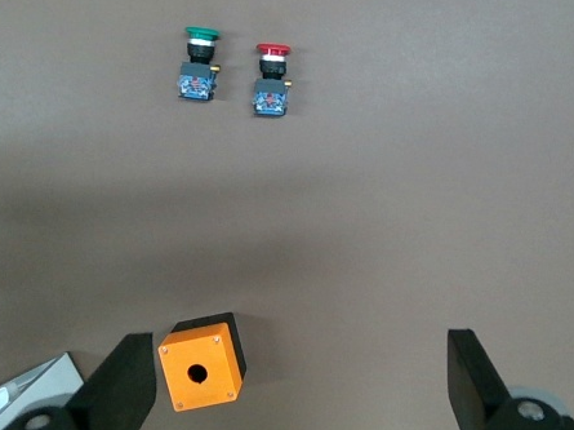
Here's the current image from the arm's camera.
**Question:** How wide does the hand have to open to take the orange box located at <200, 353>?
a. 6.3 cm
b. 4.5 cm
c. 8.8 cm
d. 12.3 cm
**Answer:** c

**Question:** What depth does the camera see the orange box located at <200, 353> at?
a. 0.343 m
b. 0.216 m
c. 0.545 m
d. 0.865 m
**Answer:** c

